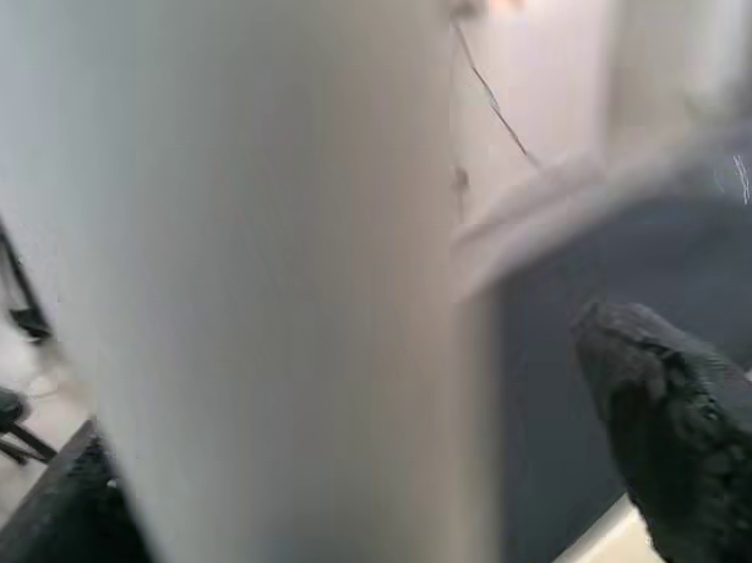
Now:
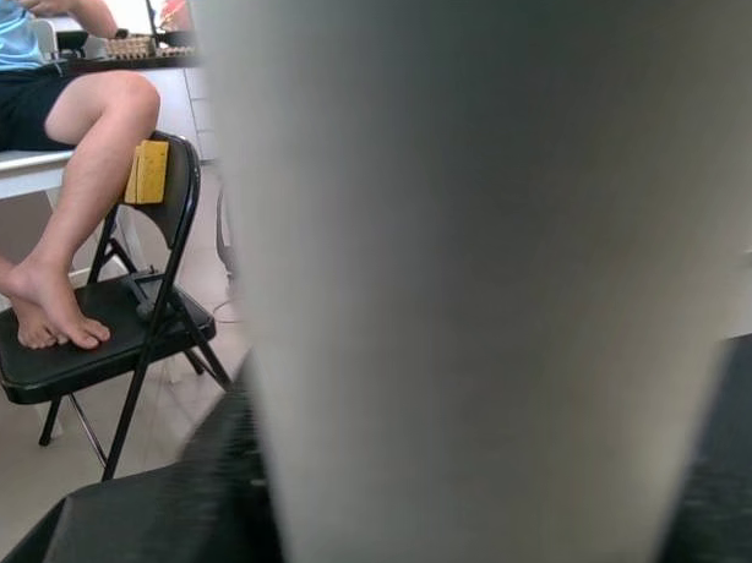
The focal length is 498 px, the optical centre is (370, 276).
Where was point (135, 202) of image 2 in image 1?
out of view
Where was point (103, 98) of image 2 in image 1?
out of view
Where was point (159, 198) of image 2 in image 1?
out of view
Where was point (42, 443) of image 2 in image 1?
out of view
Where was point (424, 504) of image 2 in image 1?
out of view
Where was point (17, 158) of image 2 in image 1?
out of view
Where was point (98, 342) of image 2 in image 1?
out of view
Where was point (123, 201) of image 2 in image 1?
out of view
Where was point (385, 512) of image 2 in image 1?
out of view
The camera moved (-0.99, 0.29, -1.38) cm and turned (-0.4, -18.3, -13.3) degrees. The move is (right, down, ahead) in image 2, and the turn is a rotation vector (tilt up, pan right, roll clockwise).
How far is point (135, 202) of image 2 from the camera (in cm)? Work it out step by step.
Same point in image 1: out of view, so can't triangulate
Depth ≈ 86.2 cm
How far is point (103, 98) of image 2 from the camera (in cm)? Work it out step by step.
Same point in image 1: out of view, so can't triangulate
Depth ≈ 88.3 cm
